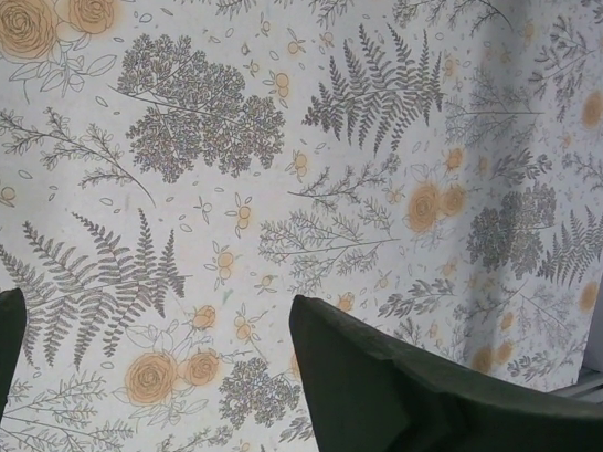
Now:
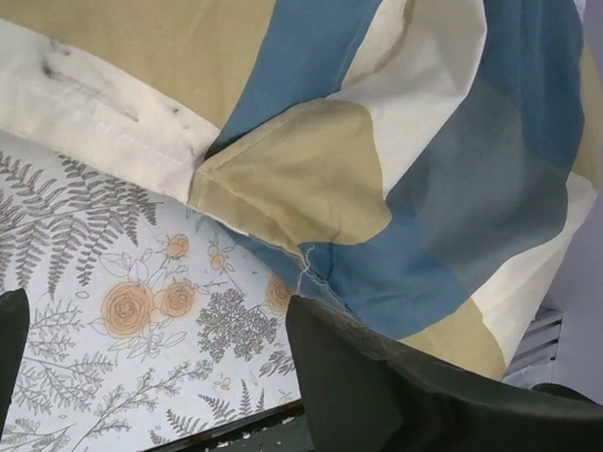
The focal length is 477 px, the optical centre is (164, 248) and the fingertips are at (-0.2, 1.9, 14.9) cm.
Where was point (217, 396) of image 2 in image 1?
out of view
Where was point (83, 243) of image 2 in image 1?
[110, 316]
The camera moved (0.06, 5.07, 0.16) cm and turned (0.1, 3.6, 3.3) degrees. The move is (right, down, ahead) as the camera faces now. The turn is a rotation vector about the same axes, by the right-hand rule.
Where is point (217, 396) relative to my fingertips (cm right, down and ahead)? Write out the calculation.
In image 1: out of view, so can't triangulate
Depth ≈ 38.5 cm
Right of the camera = (x - centre x) · depth / focal length = (217 - 164) · 38.5 / 477 = 4.3 cm
Down from the camera = (y - centre y) · depth / focal length = (396 - 248) · 38.5 / 477 = 11.9 cm
From the fingertips = (right, down, depth) - fingertips = (4.3, 11.9, 38.5) - (-0.2, 1.9, 14.9) = (4.5, 10.0, 23.6) cm
If I closed now, would that point be between the fingertips? no
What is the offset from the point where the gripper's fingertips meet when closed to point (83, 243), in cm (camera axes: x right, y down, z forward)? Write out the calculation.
In image 1: (110, 316)
Lens distortion: small
With the camera's turn undone = (110, 316) rotated by (-0.1, -3.6, -3.3) degrees = (83, 321)
Shift in y = 321 - 243 = 78 px
Pixels from centre = 321 - 248 = 73 px
Depth = (focal length · move down - pixels from centre · move ahead) / shift = (477 · 5.07 - 73 · 0.16) / 78 = (2418.39 - 11.68) / 78 = 2406.71 / 78 = 30.9 cm
Right of the camera = (x - centre x) · depth / focal length = (83 - 164) · 30.9 / 477 = -5.2 cm
Down from the camera = (y - centre y) · depth / focal length = (243 - 248) · 30.9 / 477 = -0.3 cm
From the fingertips = (right, down, depth) - fingertips = (-5.2, -0.3, 30.9) - (-0.2, 1.9, 14.9) = (-5.0, -2.2, 16.0) cm
If I closed now, would that point be between the fingertips? no
